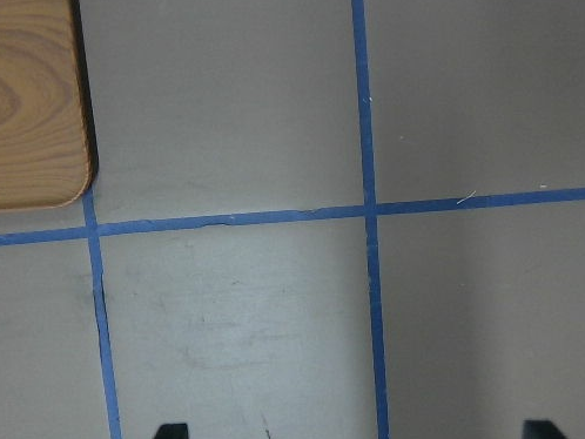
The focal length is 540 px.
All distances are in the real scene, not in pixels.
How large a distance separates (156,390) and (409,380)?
0.742 ft

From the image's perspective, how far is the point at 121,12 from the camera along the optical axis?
1.514 ft

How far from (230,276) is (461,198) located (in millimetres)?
209

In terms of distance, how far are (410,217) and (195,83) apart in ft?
0.701

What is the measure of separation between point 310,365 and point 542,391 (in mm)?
205

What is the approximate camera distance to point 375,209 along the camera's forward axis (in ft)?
1.517

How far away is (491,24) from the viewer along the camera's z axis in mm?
443

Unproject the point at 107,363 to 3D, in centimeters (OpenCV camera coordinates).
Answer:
(-16.6, 12.9, 49.0)

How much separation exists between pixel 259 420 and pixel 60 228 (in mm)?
245

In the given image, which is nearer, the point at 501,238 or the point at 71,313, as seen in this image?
the point at 501,238

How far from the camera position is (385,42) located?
45.0 cm

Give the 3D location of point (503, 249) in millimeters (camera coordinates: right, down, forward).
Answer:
(180, 26, 458)

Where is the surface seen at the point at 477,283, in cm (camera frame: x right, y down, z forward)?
(16.0, 5.5, 46.2)

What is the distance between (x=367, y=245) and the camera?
0.466m

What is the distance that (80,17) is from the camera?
465 millimetres

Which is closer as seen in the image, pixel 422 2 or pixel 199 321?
pixel 422 2

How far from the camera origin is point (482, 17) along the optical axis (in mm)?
443

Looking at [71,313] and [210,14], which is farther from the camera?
[71,313]

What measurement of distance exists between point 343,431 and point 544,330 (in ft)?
0.650

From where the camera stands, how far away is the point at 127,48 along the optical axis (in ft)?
1.522

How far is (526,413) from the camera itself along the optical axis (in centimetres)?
46.9
